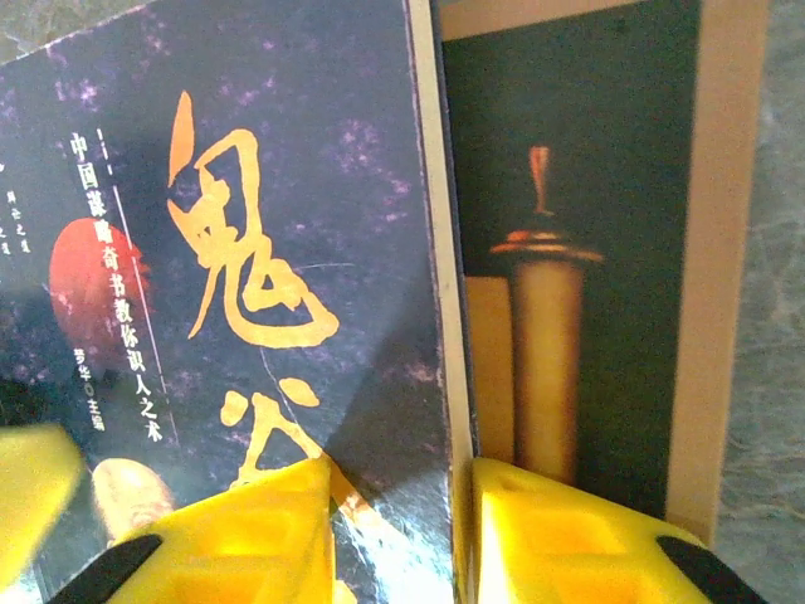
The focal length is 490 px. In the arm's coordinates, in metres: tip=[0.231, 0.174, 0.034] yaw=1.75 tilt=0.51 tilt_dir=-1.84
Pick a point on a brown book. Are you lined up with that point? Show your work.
Brown book: at (579, 252)
Going straight down, the gripper lands at: (409, 482)
Gap right in the picture ≈ 0.026 m
Gap up in the picture ≈ 0.045 m
Picture right, in the arm's axes = (cos(yaw), sin(yaw)) = (cos(1.75), sin(1.75)) = (-0.178, 0.984)
Picture up, in the arm's axes = (-sin(yaw), cos(yaw)) = (-0.984, -0.178)
Move = gap right × picture right + gap up × picture up = 0.026 × (-0.178, 0.984) + 0.045 × (-0.984, -0.178) = (-0.049, 0.018) m
Target = tip + move = (0.231, 0.174) + (-0.049, 0.018) = (0.182, 0.192) m
Distance to move = √((-0.049)² + 0.018²) = 0.052 m
Lined up (within 0.02 m)? 0.052 ≥ 0.02, so no
